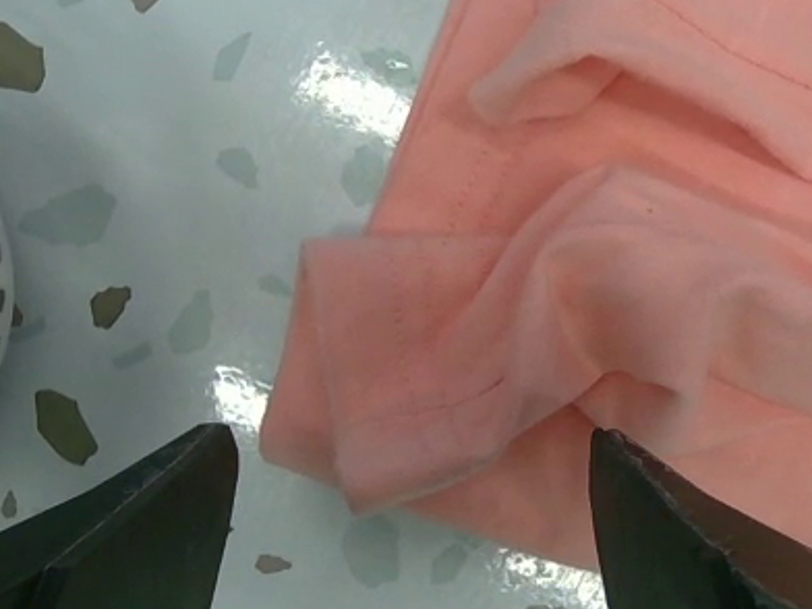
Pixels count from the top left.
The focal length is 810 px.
How much do the fingers need to go left or right to get in line with the cloth near <742, 197>?
a) left 77 mm b) right 77 mm
Answer: b) right 77 mm
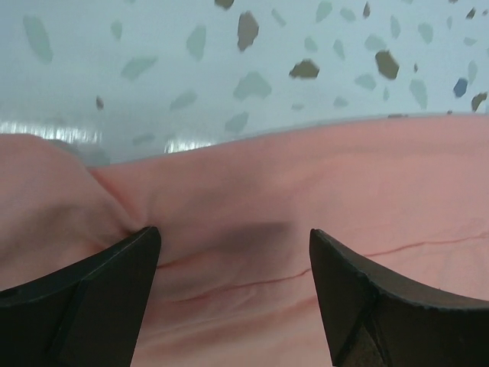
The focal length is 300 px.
How much do the fingers need to go left or right to get in line with the salmon fabric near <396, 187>?
a) left 108 mm b) right 108 mm
Answer: b) right 108 mm
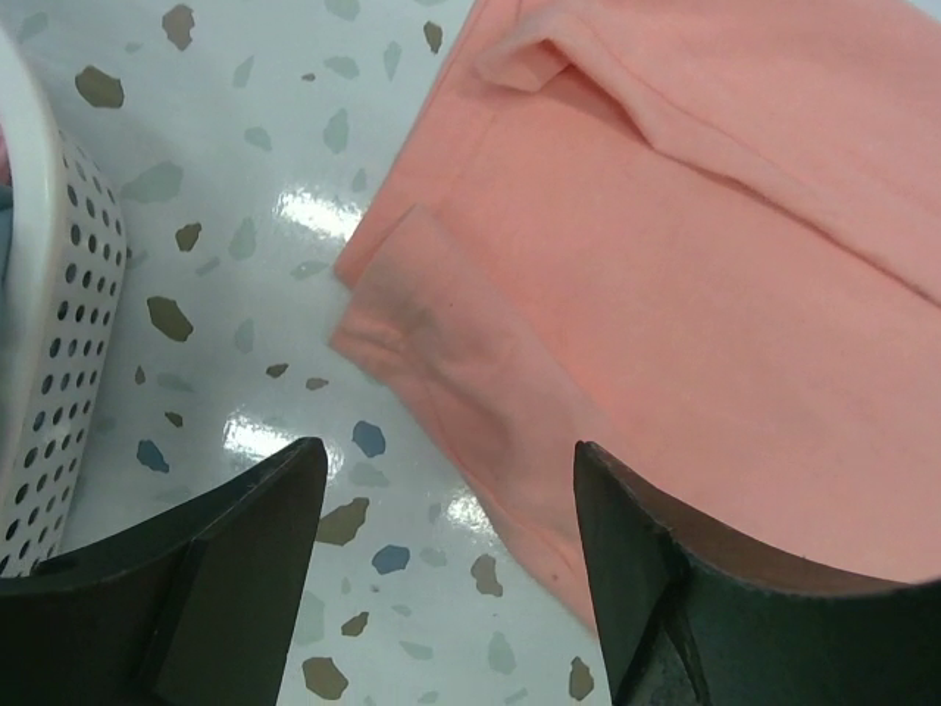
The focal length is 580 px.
How much do the fingers need to go left or right to get in line with the cloth near <649, 239>?
a) right 79 mm b) left 79 mm
Answer: a) right 79 mm
